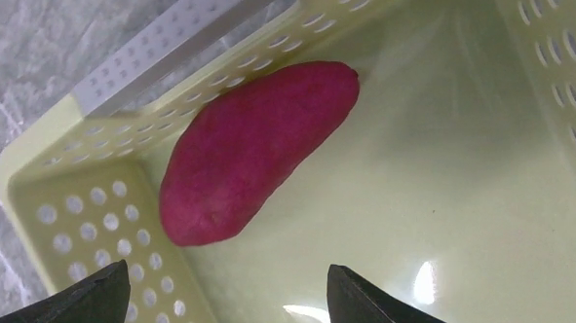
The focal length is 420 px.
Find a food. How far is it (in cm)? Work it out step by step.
Pixel: (262, 126)
Endpoints: (166, 230), (323, 61)
Apparent size = sqrt((323 - 166)^2 + (230 - 61)^2) = 231 px
Physical size ≈ 10.0 cm
Depth = focal length * physical size / apparent size = 420 * 10.0 / 231 = 18.2 cm
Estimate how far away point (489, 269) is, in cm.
18.3
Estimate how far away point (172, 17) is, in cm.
12.4
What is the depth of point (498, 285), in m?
0.184
